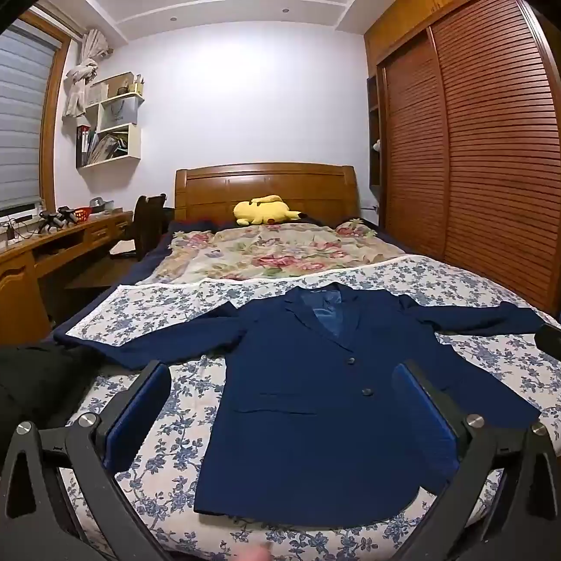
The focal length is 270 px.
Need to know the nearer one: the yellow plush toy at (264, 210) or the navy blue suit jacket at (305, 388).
The navy blue suit jacket

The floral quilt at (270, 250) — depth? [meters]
1.427 meters

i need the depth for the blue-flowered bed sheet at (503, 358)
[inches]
17.0 inches

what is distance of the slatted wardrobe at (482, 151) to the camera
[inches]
31.0 inches

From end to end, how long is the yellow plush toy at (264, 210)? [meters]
0.407 meters

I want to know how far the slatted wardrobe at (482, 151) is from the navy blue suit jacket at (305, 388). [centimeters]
119.0 centimeters

